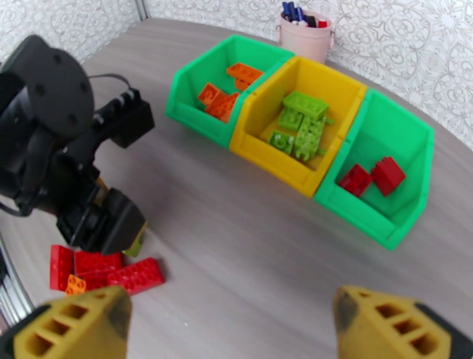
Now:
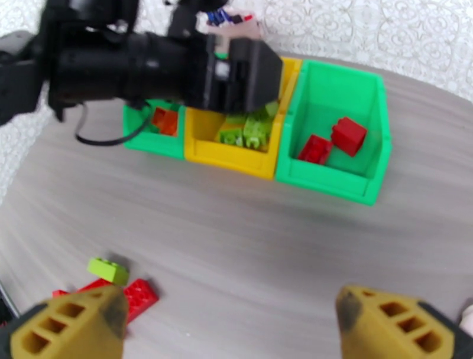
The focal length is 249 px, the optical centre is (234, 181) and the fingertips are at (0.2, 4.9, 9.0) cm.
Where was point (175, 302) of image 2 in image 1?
[181, 288]
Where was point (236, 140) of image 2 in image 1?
[286, 146]
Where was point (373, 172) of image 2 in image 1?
[403, 221]
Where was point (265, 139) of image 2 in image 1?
[314, 154]
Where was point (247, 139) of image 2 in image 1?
[298, 149]
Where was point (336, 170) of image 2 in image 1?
[370, 207]
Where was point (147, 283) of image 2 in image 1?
[157, 263]
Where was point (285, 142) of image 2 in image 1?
[335, 167]
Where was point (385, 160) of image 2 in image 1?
[417, 215]
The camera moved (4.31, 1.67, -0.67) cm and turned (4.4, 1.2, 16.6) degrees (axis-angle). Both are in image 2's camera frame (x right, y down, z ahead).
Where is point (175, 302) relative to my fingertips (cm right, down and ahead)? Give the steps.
Match in image 1: (181, 288)
Lens distortion: too large to triangulate
Estimated depth: about 25.3 cm
Right of the camera: about -6.7 cm
Down from the camera: about 14.0 cm
From the fingertips = (right, down, depth) - fingertips = (-6.7, 14.0, 25.3) - (0.2, 4.9, 9.0) = (-6.9, 9.1, 16.3) cm
Would closing now pinch that exact spot? no
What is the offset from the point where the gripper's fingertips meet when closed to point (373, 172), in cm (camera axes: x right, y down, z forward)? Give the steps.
Match in image 1: (403, 221)
Lens distortion: too large to triangulate
Estimated depth: about 23.8 cm
Right of the camera: about 15.3 cm
Down from the camera: about -1.0 cm
From the fingertips = (right, down, depth) - fingertips = (15.3, -1.0, 23.8) - (0.2, 4.9, 9.0) = (15.1, -5.9, 14.8) cm
Would closing now pinch that exact spot? no
